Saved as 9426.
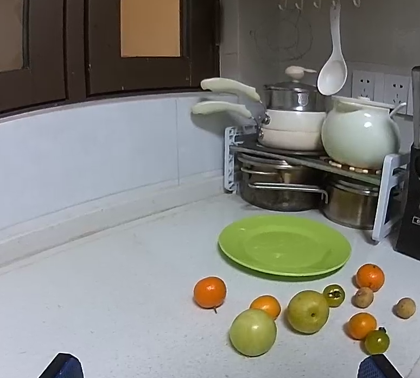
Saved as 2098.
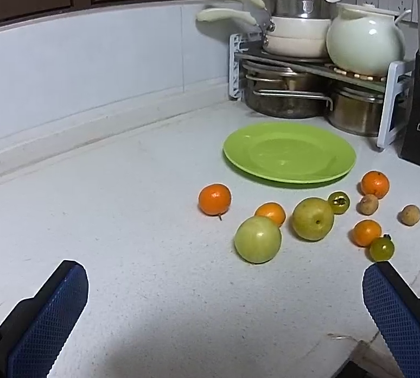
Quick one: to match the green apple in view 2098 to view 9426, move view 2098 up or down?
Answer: down
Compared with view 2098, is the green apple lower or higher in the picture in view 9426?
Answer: lower
